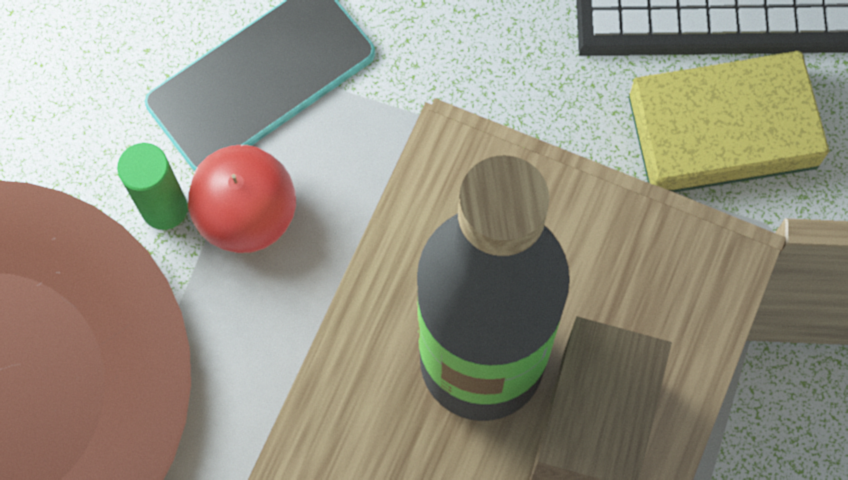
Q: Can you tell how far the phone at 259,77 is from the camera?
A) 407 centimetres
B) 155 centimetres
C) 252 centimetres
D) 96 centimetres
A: D) 96 centimetres
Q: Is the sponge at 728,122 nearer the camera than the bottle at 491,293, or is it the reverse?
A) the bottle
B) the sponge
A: A) the bottle
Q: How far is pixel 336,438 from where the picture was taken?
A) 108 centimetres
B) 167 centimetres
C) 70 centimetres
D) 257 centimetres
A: C) 70 centimetres
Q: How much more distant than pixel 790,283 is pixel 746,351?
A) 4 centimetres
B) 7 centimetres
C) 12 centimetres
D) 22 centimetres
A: C) 12 centimetres
